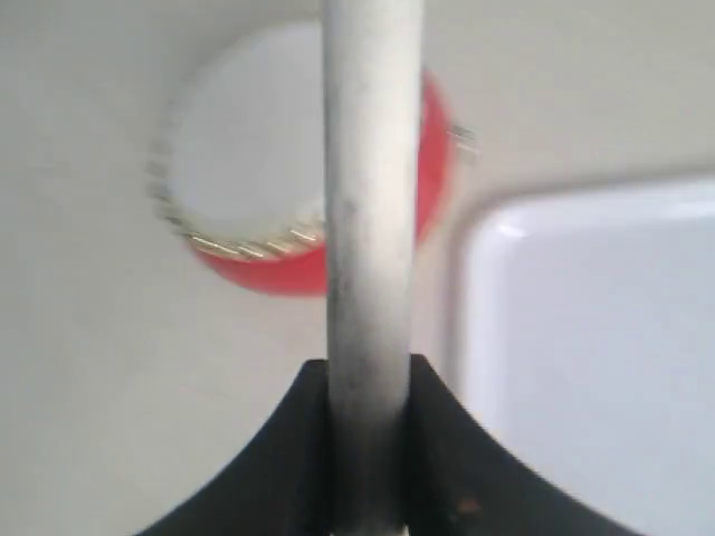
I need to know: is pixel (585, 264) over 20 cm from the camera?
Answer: yes
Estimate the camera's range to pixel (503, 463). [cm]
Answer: 7.6 cm
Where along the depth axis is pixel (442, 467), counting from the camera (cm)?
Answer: 7.5 cm
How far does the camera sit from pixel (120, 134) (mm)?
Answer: 414 mm
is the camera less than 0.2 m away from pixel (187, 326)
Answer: no
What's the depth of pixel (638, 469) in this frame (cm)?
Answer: 23.8 cm
